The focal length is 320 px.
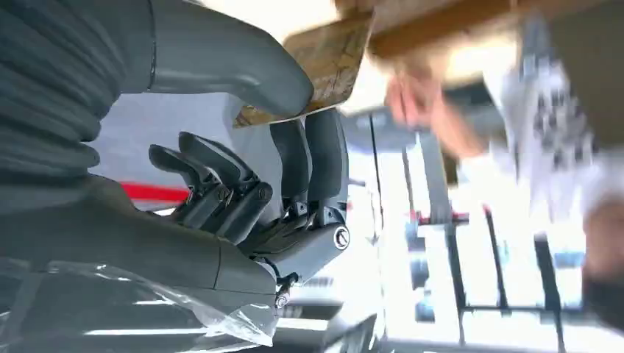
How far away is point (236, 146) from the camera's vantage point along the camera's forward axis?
121.3cm

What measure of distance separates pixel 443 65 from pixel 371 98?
15.0 cm

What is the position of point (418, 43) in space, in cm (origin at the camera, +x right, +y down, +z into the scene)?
(7.9, -10.2, 23.8)

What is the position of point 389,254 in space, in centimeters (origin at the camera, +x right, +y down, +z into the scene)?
(80.9, 80.1, 333.9)

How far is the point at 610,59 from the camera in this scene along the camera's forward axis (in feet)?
0.845

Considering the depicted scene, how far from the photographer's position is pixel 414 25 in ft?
0.793

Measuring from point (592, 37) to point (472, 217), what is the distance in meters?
3.348

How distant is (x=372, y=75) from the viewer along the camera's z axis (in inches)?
21.13

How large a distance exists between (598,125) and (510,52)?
325 mm

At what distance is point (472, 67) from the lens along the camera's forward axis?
541 mm

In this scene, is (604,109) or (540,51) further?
(540,51)

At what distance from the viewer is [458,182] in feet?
7.852

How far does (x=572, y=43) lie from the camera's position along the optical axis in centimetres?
27.7

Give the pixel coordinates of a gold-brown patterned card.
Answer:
(328, 62)

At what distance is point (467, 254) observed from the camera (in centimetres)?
327.2
